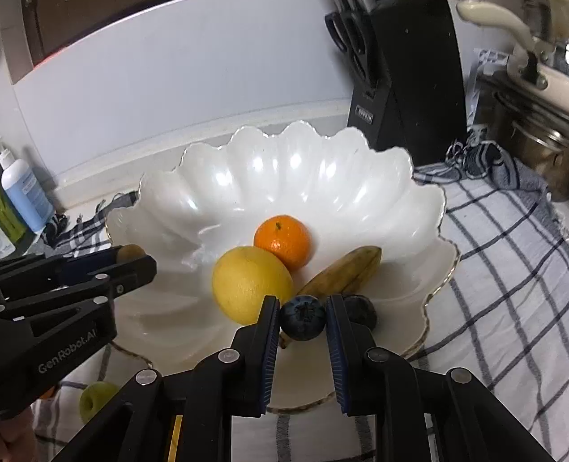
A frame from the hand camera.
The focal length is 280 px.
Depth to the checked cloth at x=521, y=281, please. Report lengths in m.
0.192

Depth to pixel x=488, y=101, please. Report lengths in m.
0.313

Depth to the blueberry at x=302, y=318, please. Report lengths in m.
0.109

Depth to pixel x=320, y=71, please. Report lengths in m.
0.340

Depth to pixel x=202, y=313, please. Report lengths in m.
0.214

